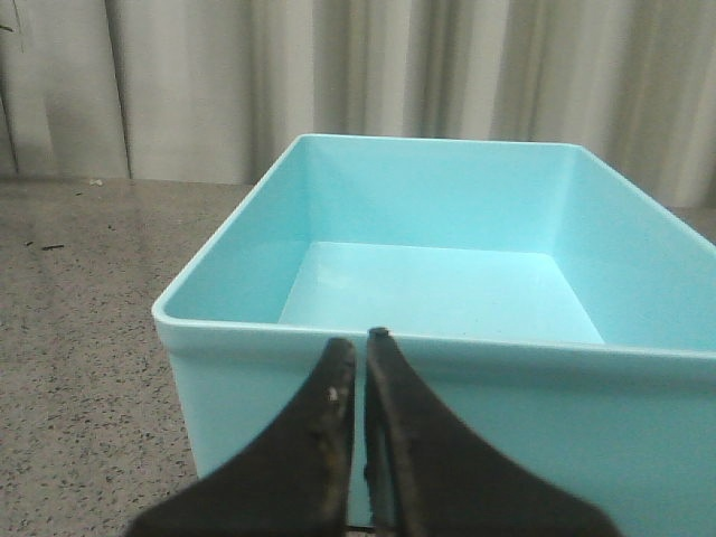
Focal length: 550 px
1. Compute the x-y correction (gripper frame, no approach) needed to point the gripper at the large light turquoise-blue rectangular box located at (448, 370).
Move 3.2 centimeters right and 3.4 centimeters down.
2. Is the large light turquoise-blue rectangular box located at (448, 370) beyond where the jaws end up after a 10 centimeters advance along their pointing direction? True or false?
False.
